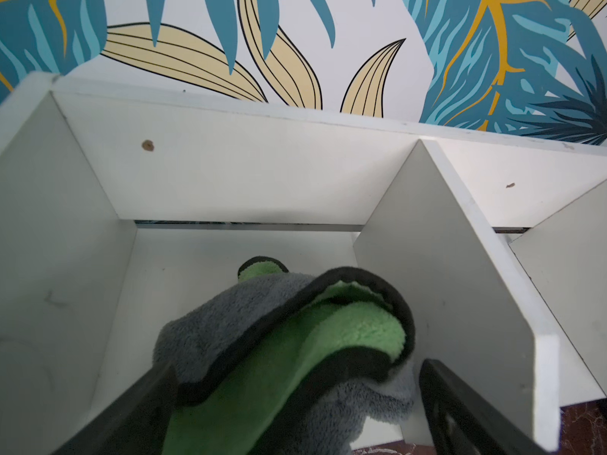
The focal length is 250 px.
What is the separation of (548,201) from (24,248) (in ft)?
1.13

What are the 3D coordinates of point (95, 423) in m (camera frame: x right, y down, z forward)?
(-0.051, 0.045, 0.061)

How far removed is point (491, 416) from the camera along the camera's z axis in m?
0.07

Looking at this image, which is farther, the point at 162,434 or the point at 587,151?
the point at 587,151

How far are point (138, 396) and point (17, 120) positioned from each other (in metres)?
0.10

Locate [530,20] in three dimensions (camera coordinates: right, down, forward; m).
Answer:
(0.295, -0.252, 0.337)

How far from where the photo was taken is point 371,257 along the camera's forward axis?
203 millimetres

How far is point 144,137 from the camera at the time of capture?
12.4 centimetres

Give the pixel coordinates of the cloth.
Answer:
(287, 347)

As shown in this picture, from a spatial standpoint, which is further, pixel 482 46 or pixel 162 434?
pixel 482 46

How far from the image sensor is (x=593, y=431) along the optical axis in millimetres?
455

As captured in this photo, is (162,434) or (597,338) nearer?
(162,434)

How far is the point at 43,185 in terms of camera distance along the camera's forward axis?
0.10 meters

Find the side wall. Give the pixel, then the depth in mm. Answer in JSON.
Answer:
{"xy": [25, 314], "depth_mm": 92}

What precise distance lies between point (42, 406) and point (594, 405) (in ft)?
2.56

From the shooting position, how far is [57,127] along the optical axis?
0.11m

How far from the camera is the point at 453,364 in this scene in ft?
0.41

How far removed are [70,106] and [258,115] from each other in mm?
81

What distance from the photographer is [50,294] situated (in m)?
0.10
